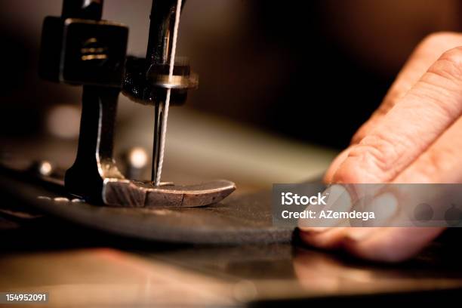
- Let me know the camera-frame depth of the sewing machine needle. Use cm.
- The range from the camera to the sewing machine needle is 26.7 centimeters.
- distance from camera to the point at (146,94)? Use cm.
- The camera is separated from the point at (146,94) by 26.2 centimeters.
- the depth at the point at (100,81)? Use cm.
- The distance between the lens and the point at (100,81) is 24.9 centimeters.
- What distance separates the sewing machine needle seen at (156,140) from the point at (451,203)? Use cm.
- In the real scene, the sewing machine needle seen at (156,140) and the point at (451,203) are separated by 7.9 centimeters, point to point.
